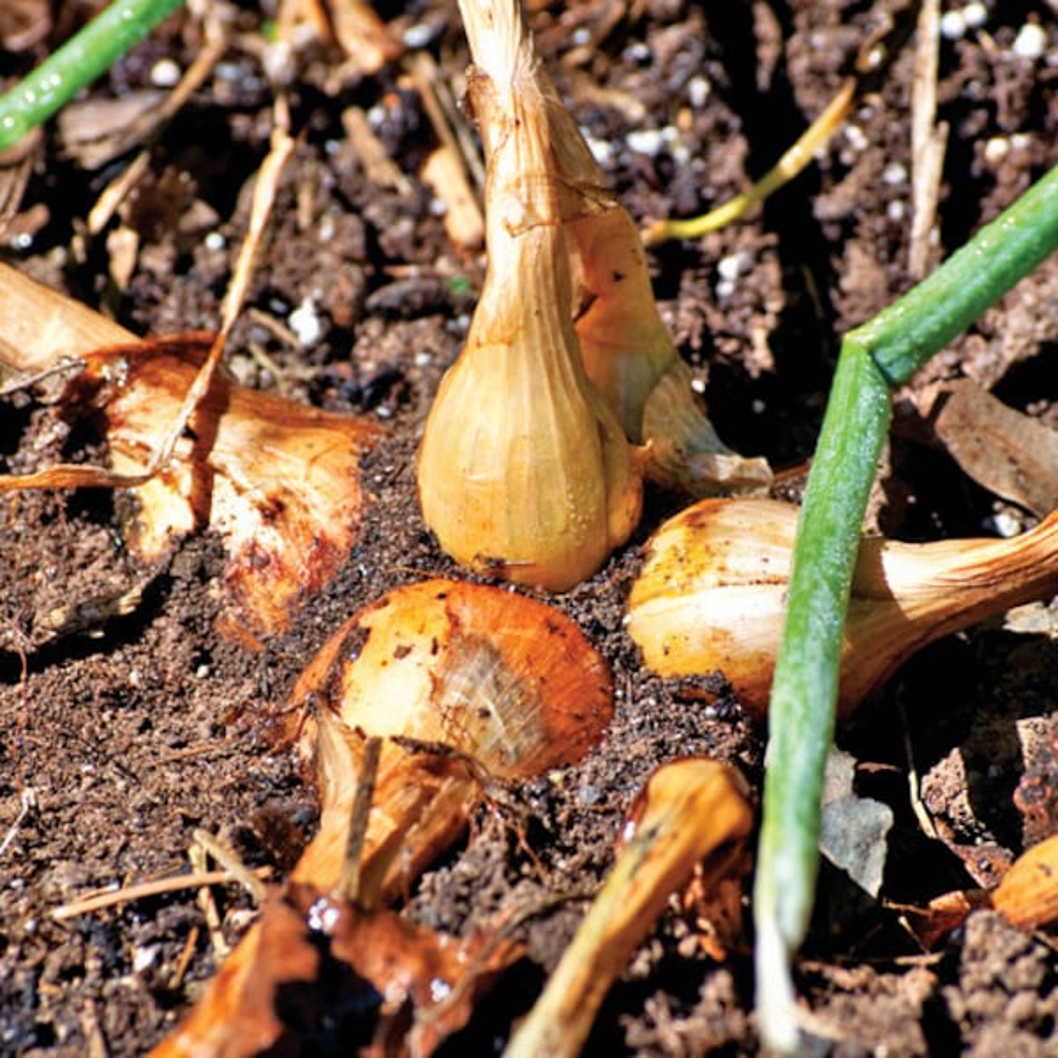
viewer distance to the twig at (803,147) (centimeters): 48
measured depth of the surface at (960,685) (centimeters): 40
real distance the surface at (515,678) to the twig at (803,147) (centimeters): 18
distance the surface at (960,685) to the surface at (309,245) (centimeters): 19
the surface at (80,164) or the surface at (515,678) in front: surface at (515,678)
the surface at (309,245) z distance from camera (centimeters): 49
